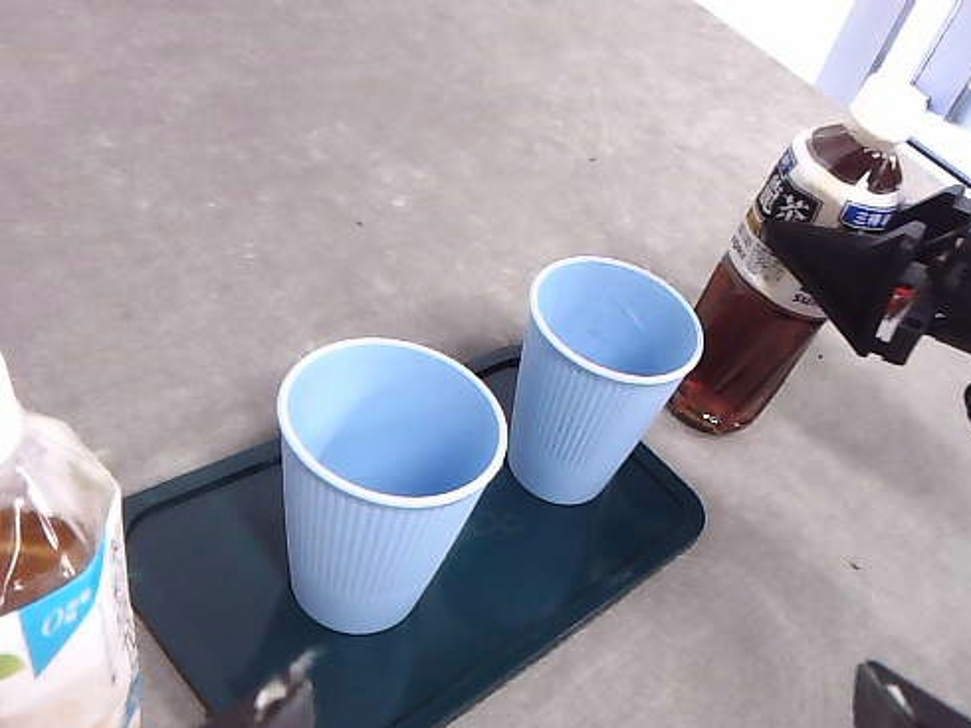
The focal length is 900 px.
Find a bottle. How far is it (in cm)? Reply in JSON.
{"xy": [837, 177], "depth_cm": 41.5}
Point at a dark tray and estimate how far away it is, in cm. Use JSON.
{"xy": [534, 566], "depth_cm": 44.3}
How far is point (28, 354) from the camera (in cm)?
43.3
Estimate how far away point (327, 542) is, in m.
0.334
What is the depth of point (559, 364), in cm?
39.5
